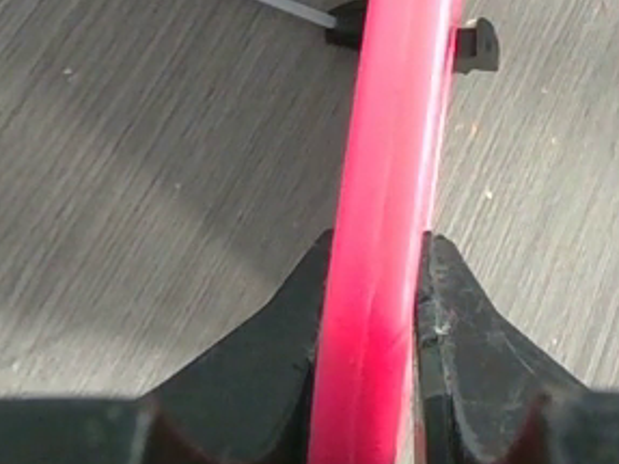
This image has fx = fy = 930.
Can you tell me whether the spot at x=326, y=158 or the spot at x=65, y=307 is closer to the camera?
the spot at x=65, y=307

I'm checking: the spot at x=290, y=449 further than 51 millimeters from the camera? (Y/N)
Y

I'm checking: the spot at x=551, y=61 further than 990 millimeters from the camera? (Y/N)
N

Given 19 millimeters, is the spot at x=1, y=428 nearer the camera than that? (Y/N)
N

